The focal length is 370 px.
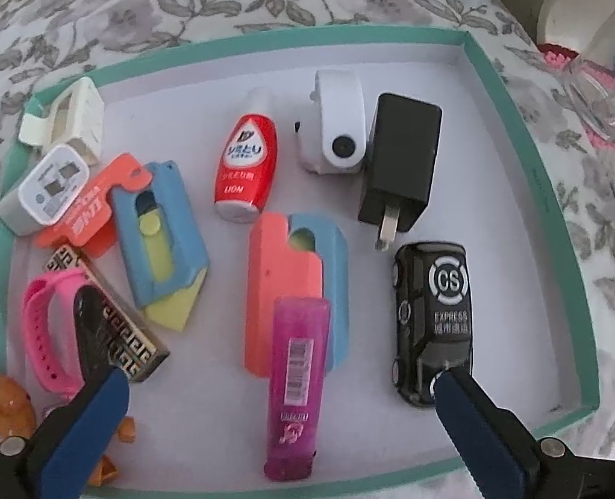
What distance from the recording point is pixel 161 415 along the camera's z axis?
14.9cm

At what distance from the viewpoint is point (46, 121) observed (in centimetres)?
17.9

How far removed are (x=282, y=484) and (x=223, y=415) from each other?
0.04 m

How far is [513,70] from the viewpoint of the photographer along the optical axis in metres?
0.23

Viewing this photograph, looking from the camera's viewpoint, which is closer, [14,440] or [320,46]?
[14,440]

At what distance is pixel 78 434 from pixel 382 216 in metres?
0.14

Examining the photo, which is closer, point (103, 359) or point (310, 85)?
point (103, 359)

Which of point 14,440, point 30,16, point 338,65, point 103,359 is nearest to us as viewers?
point 14,440

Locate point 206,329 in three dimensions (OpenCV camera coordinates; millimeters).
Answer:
(-46, 37, 162)

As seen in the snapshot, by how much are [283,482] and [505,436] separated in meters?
0.10

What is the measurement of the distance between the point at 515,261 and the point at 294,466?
148 millimetres

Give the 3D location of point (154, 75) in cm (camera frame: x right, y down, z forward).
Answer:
(-9.3, -11.0, 19.9)

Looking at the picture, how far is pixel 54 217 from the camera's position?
0.487ft

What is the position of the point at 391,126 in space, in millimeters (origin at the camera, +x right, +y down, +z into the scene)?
(37, -53, 151)

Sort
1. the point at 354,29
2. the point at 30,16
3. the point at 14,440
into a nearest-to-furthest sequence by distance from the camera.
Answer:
the point at 14,440 → the point at 354,29 → the point at 30,16

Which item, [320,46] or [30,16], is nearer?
[320,46]

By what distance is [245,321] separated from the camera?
5.89 inches

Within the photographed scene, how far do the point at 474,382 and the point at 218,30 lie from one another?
26.8 centimetres

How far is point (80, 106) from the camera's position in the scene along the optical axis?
17.2cm

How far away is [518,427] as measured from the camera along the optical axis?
0.234 ft

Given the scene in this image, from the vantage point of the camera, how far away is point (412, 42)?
0.20 meters

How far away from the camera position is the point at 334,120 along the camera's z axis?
5.85 inches

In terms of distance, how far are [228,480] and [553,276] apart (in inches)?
7.41
